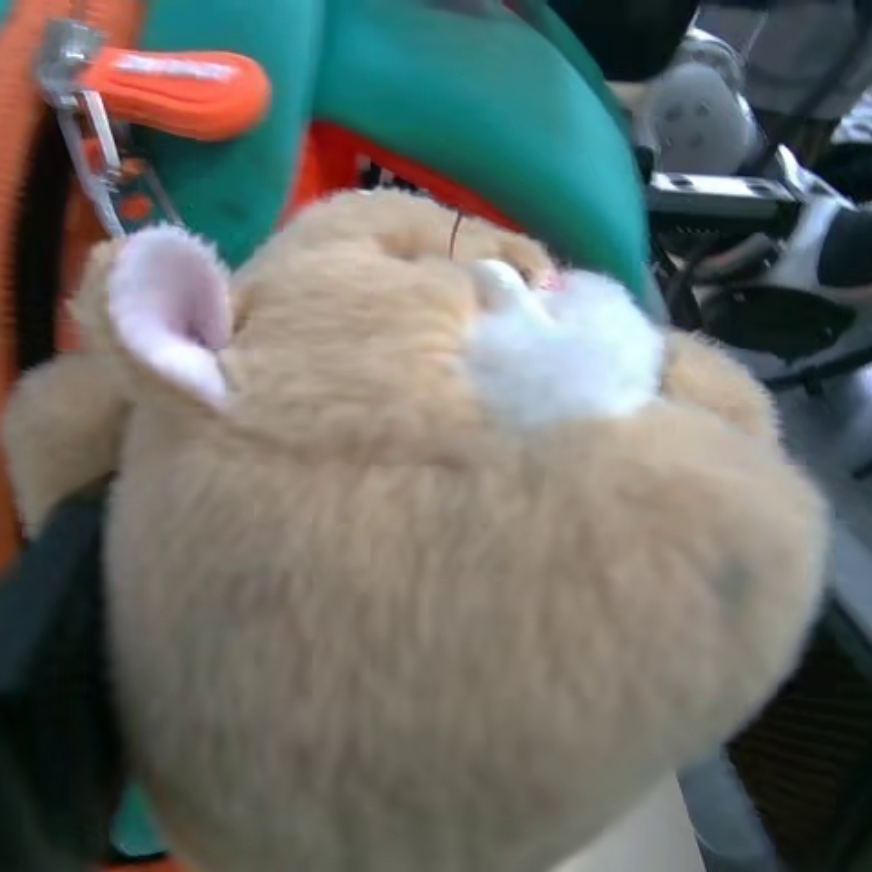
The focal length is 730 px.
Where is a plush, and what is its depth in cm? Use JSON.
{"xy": [442, 547], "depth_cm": 5.6}
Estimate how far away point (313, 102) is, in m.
0.119
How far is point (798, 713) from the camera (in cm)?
6.6
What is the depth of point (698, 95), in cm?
23.9
